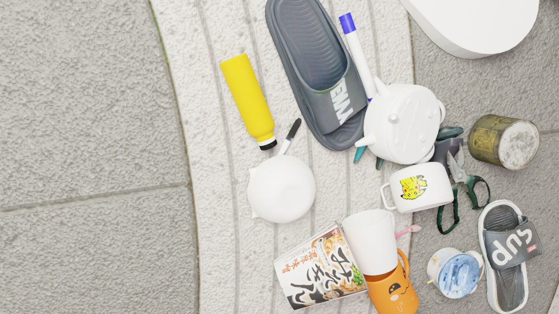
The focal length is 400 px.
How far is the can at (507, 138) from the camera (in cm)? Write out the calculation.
Opposite edges: (467, 142), (539, 142)
True size ≈ 12.9 cm
Apparent size = 539 - 467 = 72 px
Distance from the camera = focal length × true size / apparent size = 400 × 12.9 / 72 = 71.7 cm
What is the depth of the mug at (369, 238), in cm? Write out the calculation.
Opposite edges: (370, 209), (370, 275)
True size ≈ 11.4 cm
Apparent size = 275 - 209 = 66 px
Distance from the camera = focal length × true size / apparent size = 400 × 11.4 / 66 = 69.1 cm
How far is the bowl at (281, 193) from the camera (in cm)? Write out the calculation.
Opposite edges: (246, 190), (316, 189)
True size ≈ 11.0 cm
Apparent size = √((316 - 246)² + (190 - 189)²) = 70 px
Distance from the camera = focal length × true size / apparent size = 400 × 11.0 / 70 = 62.9 cm
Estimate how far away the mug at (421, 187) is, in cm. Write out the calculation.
Opposite edges: (380, 195), (449, 179)
True size ≈ 12.0 cm
Apparent size = √((449 - 380)² + (195 - 179)²) = 71 px
Distance from the camera = focal length × true size / apparent size = 400 × 12.0 / 71 = 67.6 cm
